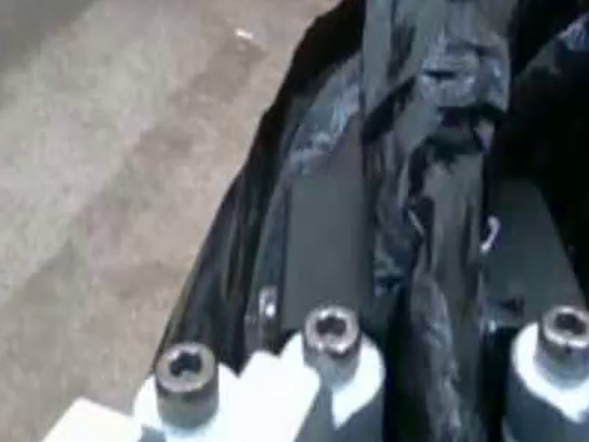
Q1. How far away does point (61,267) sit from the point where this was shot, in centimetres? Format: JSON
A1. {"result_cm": 61.6}

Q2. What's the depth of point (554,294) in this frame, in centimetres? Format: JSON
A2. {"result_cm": 10.0}

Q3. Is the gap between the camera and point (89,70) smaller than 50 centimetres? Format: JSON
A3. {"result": false}

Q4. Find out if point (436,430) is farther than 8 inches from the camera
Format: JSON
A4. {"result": false}

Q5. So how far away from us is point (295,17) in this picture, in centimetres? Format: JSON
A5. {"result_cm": 94.7}

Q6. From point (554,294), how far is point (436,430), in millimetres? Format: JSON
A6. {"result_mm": 24}

